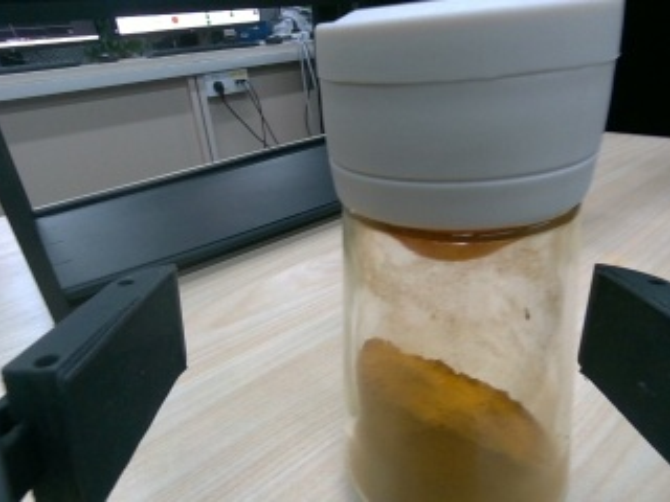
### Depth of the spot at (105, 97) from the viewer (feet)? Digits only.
4.4

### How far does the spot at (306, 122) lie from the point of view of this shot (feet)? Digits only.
5.9

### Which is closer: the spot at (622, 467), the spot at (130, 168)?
spot at (622, 467)

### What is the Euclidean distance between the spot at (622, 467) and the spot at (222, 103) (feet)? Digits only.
5.3

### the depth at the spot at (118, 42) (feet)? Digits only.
5.2

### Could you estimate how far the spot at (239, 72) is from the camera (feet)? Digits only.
5.1

